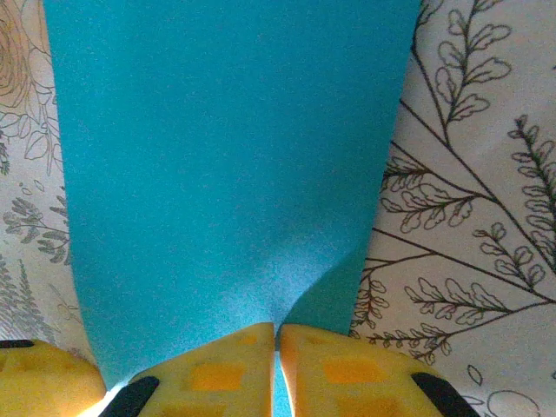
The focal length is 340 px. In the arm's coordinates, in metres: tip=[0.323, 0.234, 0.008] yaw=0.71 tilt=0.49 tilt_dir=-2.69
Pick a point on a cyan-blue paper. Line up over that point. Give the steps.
Cyan-blue paper: pixel (227, 125)
Where the gripper would land: (284, 337)
Offset right in the image ≈ -0.012 m
Offset up in the image ≈ 0.057 m
Image right, in the arm's axes = (cos(yaw), sin(yaw)) = (cos(0.71), sin(0.71)) = (0.758, 0.652)
Image up, in the arm's axes = (-sin(yaw), cos(yaw)) = (-0.652, 0.758)
Move = offset right * image right + offset up * image up = -0.012 * (0.758, 0.652) + 0.057 * (-0.652, 0.758) = (-0.046, 0.035) m
Goal = tip + move = (0.323, 0.234) + (-0.046, 0.035) = (0.277, 0.269) m
Length of the move = sqrt((-0.046)^2 + 0.035^2) = 0.058 m
Lined up before moving (within 0.02 m)? 0.058 >= 0.02, so no
